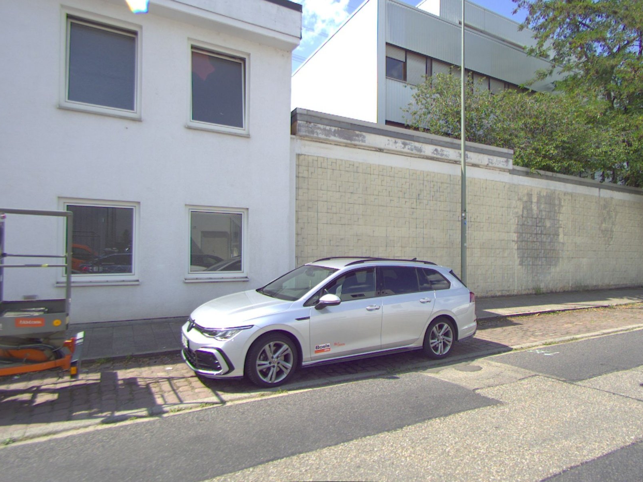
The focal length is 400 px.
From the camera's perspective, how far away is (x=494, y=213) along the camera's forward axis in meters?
12.1

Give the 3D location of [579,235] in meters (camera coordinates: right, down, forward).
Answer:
(9.58, -0.20, 14.32)

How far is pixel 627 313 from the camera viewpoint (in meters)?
10.1

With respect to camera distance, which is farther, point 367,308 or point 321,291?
point 367,308

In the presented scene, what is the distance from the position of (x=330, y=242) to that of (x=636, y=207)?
1485 cm

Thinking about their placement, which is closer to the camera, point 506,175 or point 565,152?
point 506,175

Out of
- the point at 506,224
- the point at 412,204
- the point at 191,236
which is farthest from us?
the point at 506,224

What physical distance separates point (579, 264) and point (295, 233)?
11.4 meters

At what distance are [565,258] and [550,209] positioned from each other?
6.12 feet

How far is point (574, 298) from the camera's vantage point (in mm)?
11798

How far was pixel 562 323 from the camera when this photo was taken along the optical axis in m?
8.49

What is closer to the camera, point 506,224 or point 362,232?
point 362,232

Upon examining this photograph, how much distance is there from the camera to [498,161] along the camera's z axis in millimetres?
12035

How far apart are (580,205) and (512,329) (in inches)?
362

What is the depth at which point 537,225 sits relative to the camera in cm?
1308

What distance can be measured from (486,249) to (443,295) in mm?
6757

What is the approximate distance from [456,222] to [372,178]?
10.2 ft

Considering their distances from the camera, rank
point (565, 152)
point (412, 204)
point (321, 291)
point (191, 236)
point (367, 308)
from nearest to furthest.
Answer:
point (321, 291) < point (367, 308) < point (191, 236) < point (412, 204) < point (565, 152)

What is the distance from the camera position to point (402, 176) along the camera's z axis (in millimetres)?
10484

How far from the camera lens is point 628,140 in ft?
46.7

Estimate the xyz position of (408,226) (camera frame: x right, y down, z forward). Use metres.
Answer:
(2.35, -0.36, 10.57)

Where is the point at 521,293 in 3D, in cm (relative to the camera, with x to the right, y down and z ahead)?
(654, 162, 1264)

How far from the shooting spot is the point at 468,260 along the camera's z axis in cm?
1157
